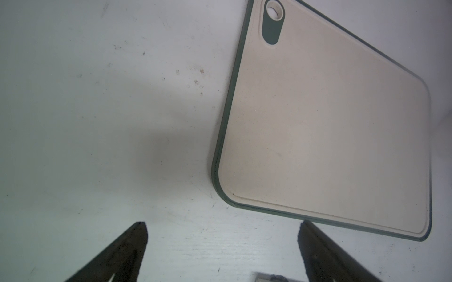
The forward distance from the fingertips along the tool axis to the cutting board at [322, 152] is 12.4 cm.
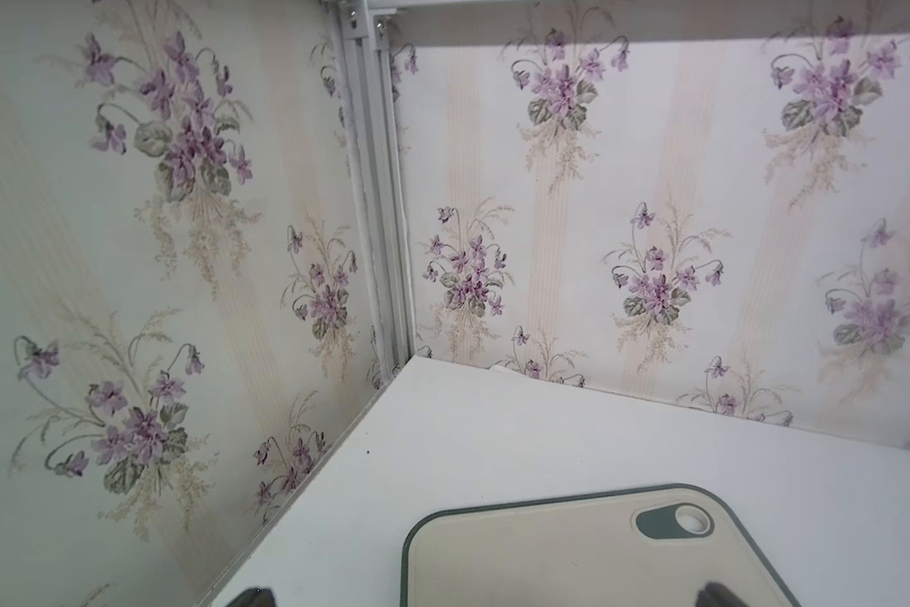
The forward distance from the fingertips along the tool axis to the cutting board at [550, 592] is 15.0 cm.
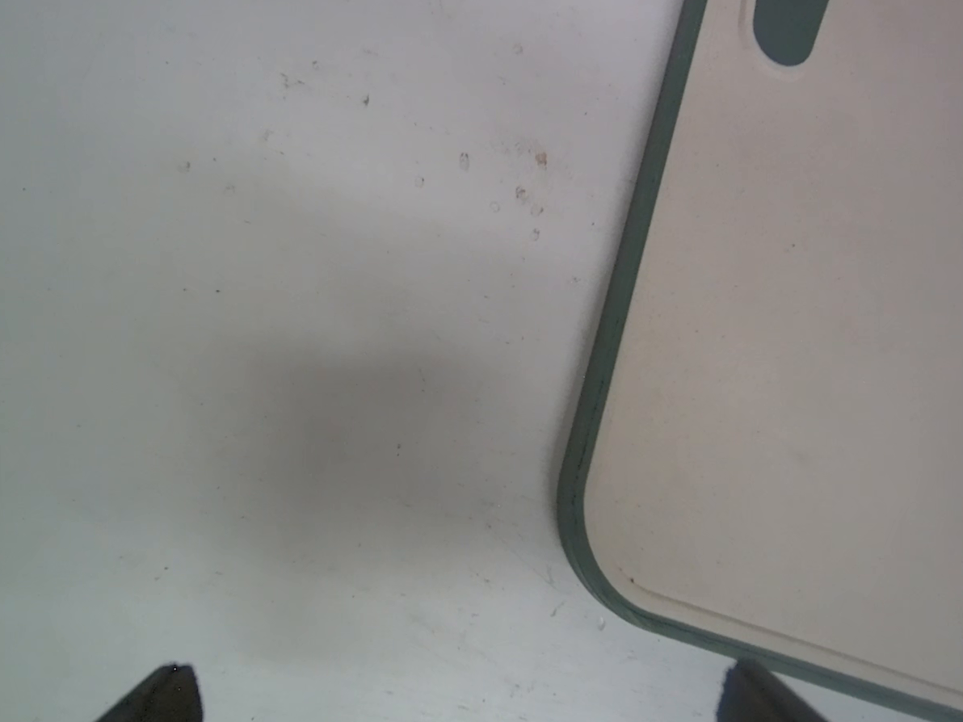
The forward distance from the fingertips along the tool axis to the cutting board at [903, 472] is 9.7 cm.
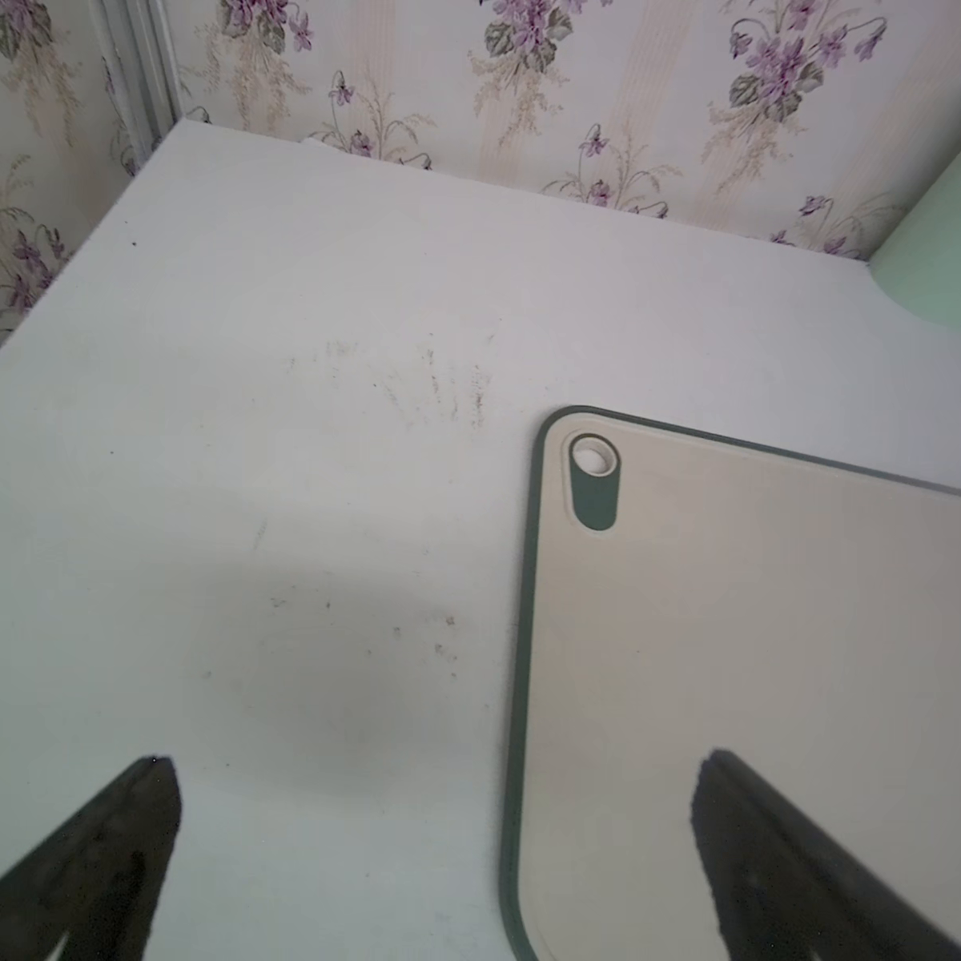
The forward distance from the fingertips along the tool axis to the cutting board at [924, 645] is 15.9 cm.
